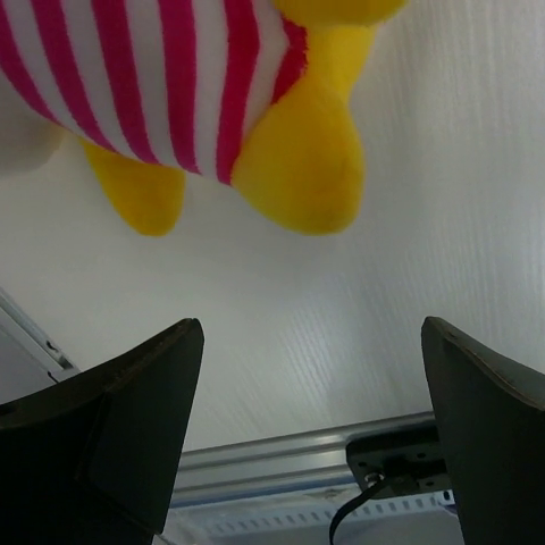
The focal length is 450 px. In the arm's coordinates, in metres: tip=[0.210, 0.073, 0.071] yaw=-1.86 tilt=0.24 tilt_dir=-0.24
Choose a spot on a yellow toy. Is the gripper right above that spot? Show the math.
Yellow toy: at (223, 102)
Spot straight below the gripper: (313, 238)
Error right in the picture ≈ -0.018 m
Error up in the picture ≈ 0.077 m
Picture right, in the arm's axes = (cos(yaw), sin(yaw)) = (cos(-1.86), sin(-1.86)) = (-0.285, -0.958)
Picture up, in the arm's axes = (-sin(yaw), cos(yaw)) = (0.958, -0.285)
Move = error right × picture right + error up × picture up = -0.018 × (-0.285, -0.958) + 0.077 × (0.958, -0.285) = (0.079, -0.005) m
New position = tip + move = (0.210, 0.073) + (0.079, -0.005) = (0.289, 0.068) m
Distance to move = √(0.079² + (-0.005)²) = 0.079 m
Lined up (within 0.02 m)? 0.079 ≥ 0.02, so no
